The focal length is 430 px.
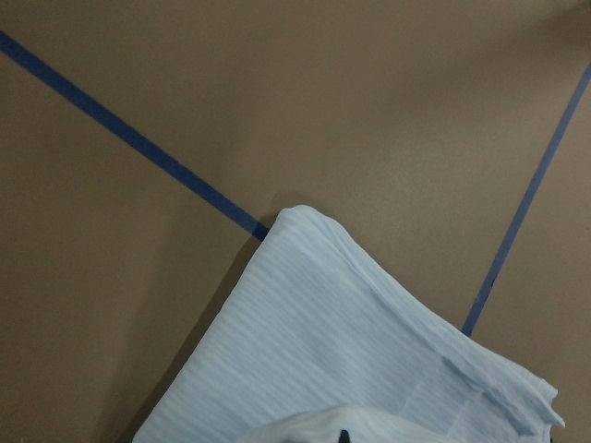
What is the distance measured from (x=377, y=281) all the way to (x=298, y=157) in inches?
4.24

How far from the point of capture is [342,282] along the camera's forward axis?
305 mm

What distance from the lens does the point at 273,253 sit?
0.953 ft

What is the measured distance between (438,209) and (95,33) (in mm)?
275

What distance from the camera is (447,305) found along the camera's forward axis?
1.118ft

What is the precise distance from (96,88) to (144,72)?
3.1 cm

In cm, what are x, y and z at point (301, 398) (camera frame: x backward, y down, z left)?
(-29.1, 11.8, -0.4)

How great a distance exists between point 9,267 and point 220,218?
123mm

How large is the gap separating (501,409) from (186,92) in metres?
0.34

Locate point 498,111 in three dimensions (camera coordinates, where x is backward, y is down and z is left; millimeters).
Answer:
(-376, -99, -177)

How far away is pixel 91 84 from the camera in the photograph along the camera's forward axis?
0.27 m

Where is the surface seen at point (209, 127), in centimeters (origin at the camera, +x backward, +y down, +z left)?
(-28.9, -6.5, 5.8)

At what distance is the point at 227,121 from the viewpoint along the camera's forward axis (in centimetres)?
29.4

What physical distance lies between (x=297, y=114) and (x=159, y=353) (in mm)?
187

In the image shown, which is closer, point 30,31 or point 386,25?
point 30,31

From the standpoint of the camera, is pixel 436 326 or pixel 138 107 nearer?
pixel 138 107

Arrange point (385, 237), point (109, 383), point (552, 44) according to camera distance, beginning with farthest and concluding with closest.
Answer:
point (552, 44) → point (385, 237) → point (109, 383)

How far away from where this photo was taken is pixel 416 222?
0.34 metres

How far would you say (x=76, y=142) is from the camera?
26.0 centimetres

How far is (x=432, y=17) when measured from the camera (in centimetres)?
36.1

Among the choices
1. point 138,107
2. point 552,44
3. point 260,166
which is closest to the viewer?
point 138,107

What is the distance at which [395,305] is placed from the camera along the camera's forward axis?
320 mm

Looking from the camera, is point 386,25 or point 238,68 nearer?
point 238,68
